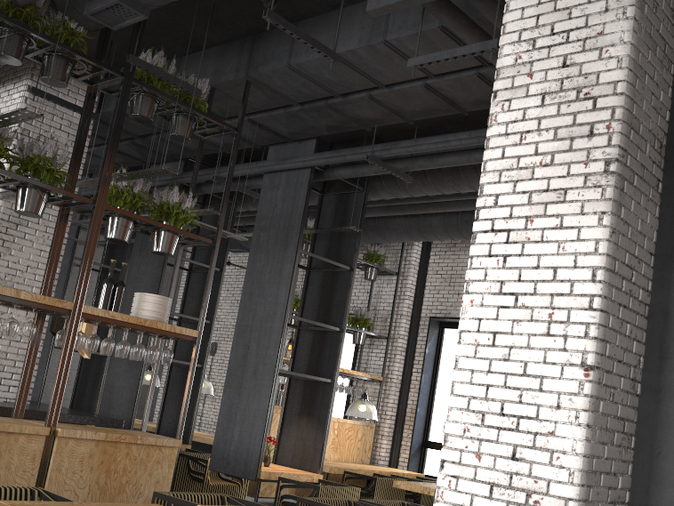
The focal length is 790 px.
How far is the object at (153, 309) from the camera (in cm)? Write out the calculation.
Opposite edges: (131, 310), (169, 310)
Physical size ≈ 35.2 cm
Size in pixels = 169 - 131 = 38 px
Depth = focal length * physical size / size in pixels = 790 * 35.2 / 38 = 731.8 cm
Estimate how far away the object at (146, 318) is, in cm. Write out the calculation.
Opposite edges: (130, 316), (167, 317)
Physical size ≈ 34.4 cm
Size in pixels = sqrt((167 - 130)^2 + (317 - 316)^2) = 37 px
Depth = focal length * physical size / size in pixels = 790 * 34.4 / 37 = 734.5 cm
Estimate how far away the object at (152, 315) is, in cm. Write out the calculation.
Opposite edges: (130, 315), (167, 318)
Physical size ≈ 34.0 cm
Size in pixels = sqrt((167 - 130)^2 + (318 - 315)^2) = 37 px
Depth = focal length * physical size / size in pixels = 790 * 34.0 / 37 = 725.9 cm
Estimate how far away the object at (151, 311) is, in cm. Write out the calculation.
Opposite edges: (130, 311), (168, 313)
Physical size ≈ 34.6 cm
Size in pixels = sqrt((168 - 130)^2 + (313 - 311)^2) = 38 px
Depth = focal length * physical size / size in pixels = 790 * 34.6 / 38 = 719.3 cm
